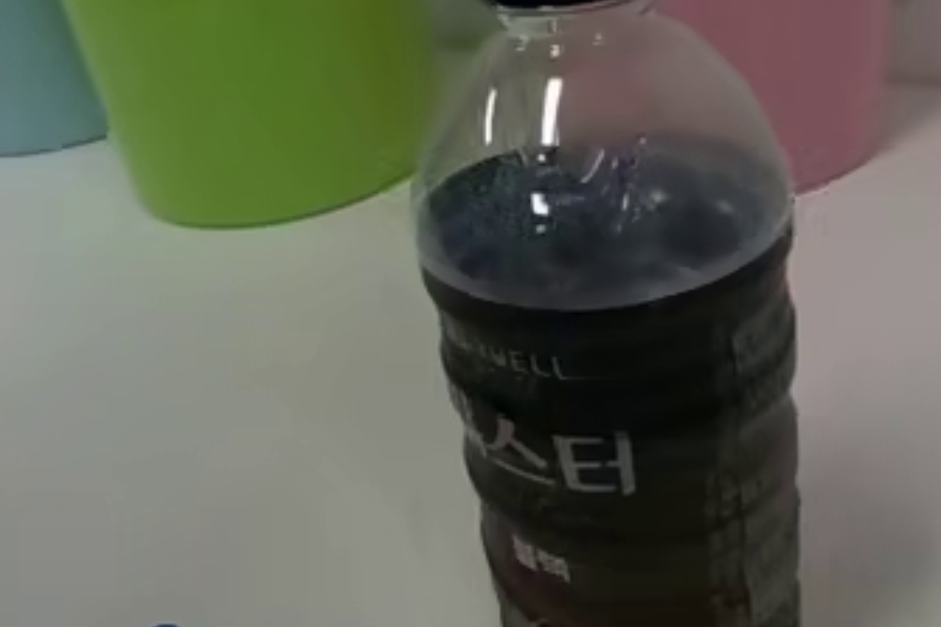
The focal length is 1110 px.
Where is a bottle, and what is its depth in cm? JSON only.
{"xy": [602, 243], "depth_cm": 17.3}
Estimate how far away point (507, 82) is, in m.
0.18
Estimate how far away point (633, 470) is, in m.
0.19
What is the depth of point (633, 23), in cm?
17.4
